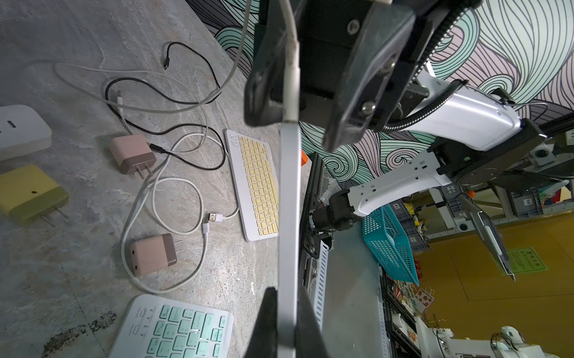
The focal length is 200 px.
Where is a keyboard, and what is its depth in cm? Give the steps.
Position in the image: (168, 328)
Edge pixels: (122, 326), (232, 326)
Span in the image = 232 - 122 = 110 px
Actual span ~ 14.5 cm
Distance = focal length * actual span / span in the image = 200 * 14.5 / 110 = 26.4 cm
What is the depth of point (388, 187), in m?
0.448
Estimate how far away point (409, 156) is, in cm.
73.7
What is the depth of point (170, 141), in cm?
36.1
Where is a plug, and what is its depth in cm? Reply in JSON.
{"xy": [132, 153], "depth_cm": 28.3}
